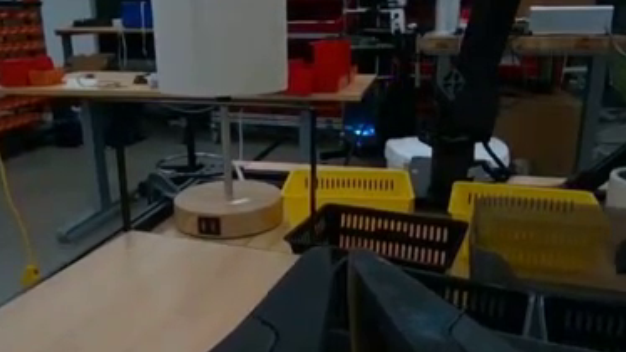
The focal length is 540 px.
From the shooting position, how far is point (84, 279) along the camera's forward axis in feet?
1.530

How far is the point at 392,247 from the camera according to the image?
60.5cm

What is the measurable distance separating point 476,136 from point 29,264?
7.051 feet

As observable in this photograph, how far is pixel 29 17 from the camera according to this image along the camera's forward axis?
3.856m

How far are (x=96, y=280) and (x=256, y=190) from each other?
0.334 meters

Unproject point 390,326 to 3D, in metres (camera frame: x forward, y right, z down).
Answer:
(0.076, 0.011, 0.021)

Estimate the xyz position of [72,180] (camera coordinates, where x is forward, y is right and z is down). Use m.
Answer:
(3.358, -1.512, 0.027)

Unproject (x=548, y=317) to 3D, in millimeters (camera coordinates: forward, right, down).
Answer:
(405, 175, 105)

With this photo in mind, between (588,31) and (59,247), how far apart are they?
8.053ft

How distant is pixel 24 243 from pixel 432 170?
7.454 ft

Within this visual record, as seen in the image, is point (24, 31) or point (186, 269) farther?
point (24, 31)

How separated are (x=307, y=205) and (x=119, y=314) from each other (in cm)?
33.8

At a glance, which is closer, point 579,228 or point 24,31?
point 579,228

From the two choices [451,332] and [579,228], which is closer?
[451,332]

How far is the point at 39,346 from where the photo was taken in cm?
36.8

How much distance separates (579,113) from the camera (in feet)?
8.688

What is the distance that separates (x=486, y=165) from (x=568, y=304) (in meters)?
0.430

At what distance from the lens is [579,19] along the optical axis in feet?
7.430

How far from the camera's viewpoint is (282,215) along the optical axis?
0.723 metres

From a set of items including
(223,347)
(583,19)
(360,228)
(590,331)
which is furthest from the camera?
(583,19)

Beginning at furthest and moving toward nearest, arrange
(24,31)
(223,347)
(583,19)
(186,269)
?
1. (24,31)
2. (583,19)
3. (186,269)
4. (223,347)

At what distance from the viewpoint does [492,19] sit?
61.6 cm

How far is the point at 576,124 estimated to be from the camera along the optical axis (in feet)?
8.714
